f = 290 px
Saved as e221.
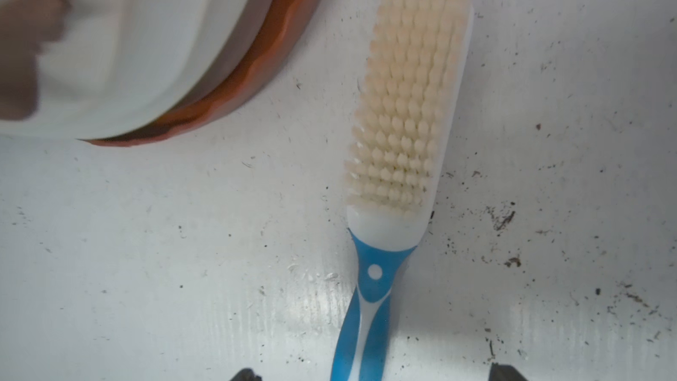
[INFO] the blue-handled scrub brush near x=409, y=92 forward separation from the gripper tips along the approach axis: 5.3 cm
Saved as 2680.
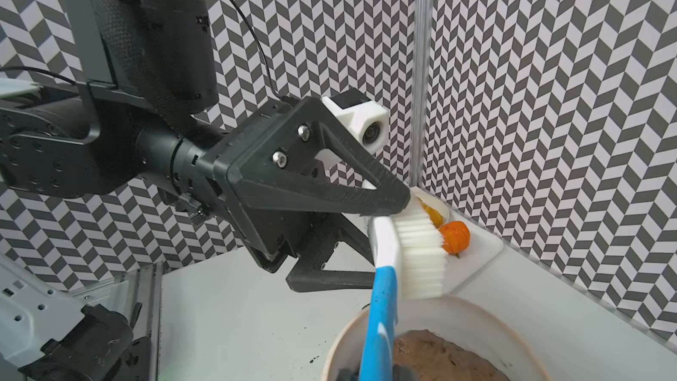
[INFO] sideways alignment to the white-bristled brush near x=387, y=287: 0.8 cm right
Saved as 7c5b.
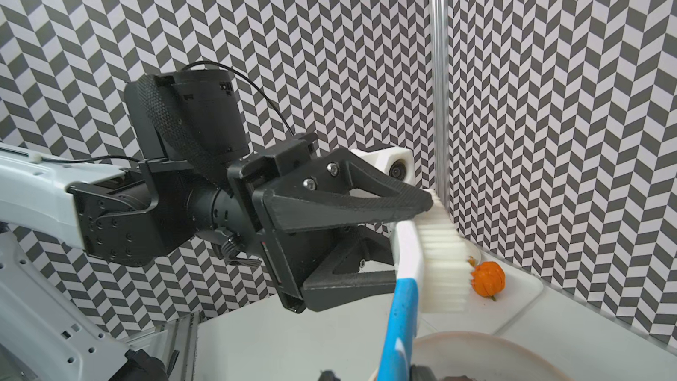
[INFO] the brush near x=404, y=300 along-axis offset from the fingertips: 1.4 cm
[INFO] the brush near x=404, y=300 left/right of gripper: Right
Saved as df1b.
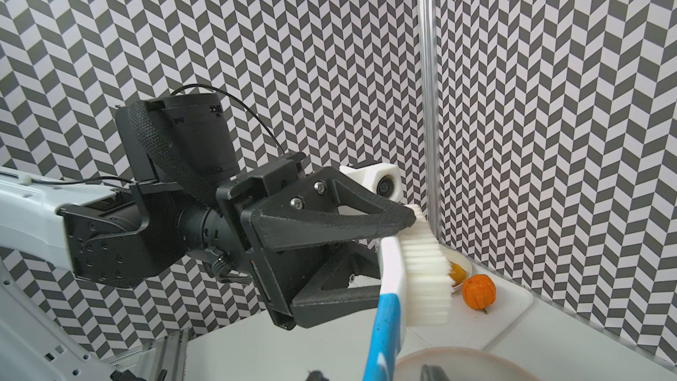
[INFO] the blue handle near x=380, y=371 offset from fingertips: 0.2 cm right / 1.2 cm up / 0.7 cm back
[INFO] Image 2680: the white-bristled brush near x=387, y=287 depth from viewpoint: 11.8 cm
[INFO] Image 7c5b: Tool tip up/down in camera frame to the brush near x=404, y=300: Up
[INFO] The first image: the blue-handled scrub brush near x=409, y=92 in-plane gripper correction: 1.5 cm right / 7.7 cm up
